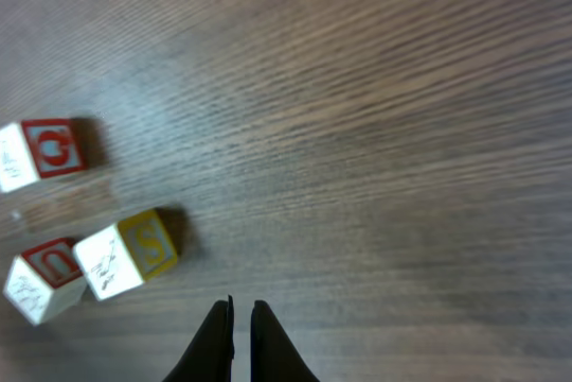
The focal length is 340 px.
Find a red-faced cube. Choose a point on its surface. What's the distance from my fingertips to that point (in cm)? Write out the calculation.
Where the fingertips would meet: pixel (240, 316), depth: about 9.5 cm
Red-faced cube: pixel (46, 285), depth: about 17.6 cm
Ahead = object depth - fingertip depth = 17.6 - 9.5 = 8.1 cm
Right of the fingertips: about -10.1 cm
Down from the fingertips: about 1.5 cm
Total distance = sqrt(ahead^2 + right^2 + down^2) = sqrt(8.1^2 + (-10.1)^2 + 1.5^2) = 13.0 cm
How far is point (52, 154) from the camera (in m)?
0.17
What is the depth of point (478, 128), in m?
0.12
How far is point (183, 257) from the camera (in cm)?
17.5
